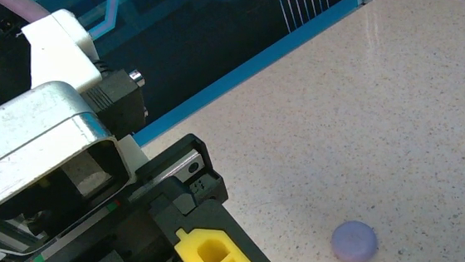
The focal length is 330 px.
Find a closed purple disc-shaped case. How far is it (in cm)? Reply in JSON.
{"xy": [354, 243], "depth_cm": 36.0}
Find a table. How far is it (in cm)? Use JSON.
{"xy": [400, 117], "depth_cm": 47.0}
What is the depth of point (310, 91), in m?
0.58
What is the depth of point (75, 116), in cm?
8.2
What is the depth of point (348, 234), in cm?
36.8
